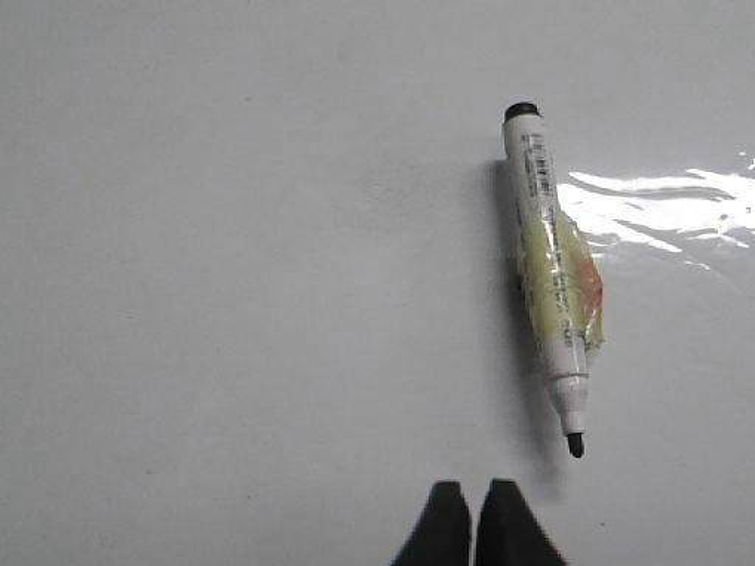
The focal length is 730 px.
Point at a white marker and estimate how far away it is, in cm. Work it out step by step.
Pixel: (548, 260)
Opposite edges: (530, 104), (569, 450)
Size in the image = √((569 - 530)² + (450 - 104)²) = 348 px
Real size ≈ 12.5 cm
Depth = focal length · real size / size in the image = 730 · 12.5 / 348 = 26.2 cm
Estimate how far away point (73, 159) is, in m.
0.28
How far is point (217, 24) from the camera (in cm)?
30.4
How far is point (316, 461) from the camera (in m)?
0.25
